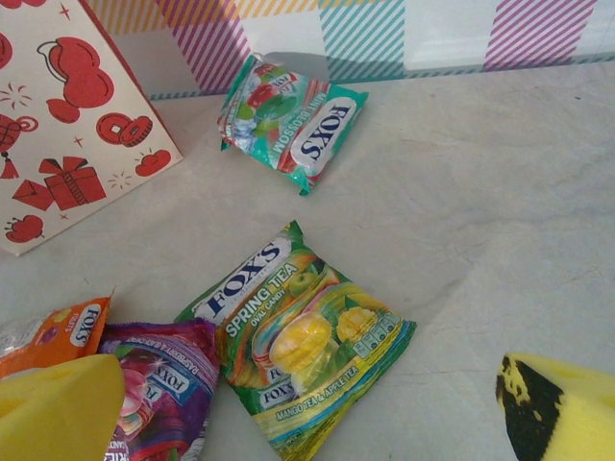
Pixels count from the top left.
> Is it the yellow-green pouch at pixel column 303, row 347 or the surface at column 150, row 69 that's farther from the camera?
The surface at column 150, row 69
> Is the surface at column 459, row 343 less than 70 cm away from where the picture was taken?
Yes
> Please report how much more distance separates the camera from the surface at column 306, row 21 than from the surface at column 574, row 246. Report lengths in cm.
10.6 cm
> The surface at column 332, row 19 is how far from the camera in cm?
39.8 cm
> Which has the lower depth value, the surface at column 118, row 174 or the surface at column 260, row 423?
The surface at column 260, row 423
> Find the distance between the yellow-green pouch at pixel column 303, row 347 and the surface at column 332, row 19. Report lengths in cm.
33.5 cm
